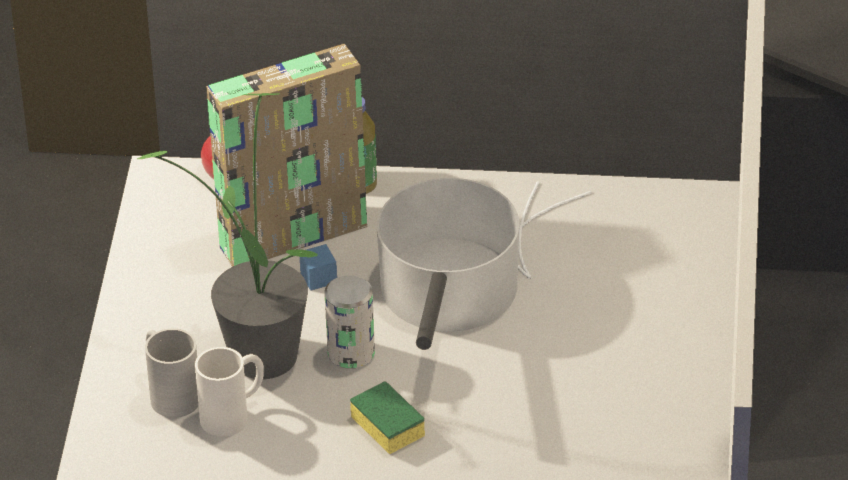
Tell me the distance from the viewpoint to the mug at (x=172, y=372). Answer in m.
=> 4.85
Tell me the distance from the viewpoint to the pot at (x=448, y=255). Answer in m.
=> 5.13
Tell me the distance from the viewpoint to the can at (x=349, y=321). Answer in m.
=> 4.91
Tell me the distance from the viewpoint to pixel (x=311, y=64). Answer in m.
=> 4.99
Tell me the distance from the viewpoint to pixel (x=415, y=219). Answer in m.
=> 5.12
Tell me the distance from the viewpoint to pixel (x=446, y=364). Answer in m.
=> 4.97
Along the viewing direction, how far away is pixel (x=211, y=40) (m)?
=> 5.49
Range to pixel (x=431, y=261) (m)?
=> 5.13
